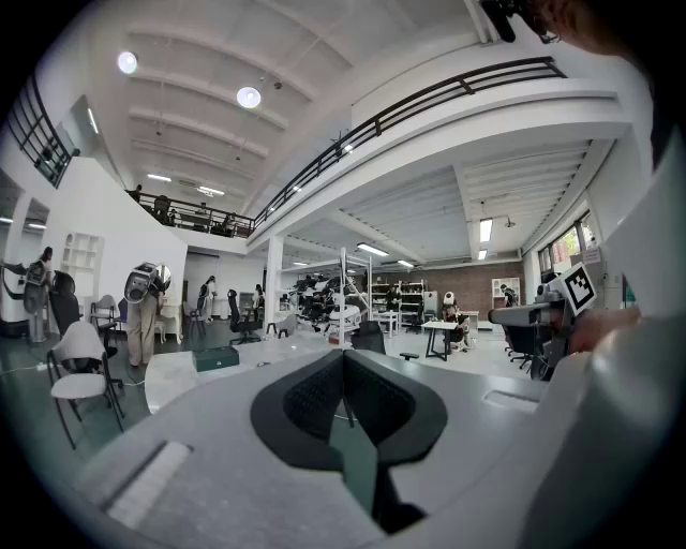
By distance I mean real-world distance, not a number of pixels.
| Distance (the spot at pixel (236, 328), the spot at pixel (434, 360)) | 4.2 m |
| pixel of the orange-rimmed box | orange-rimmed box not visible |
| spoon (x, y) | not found |
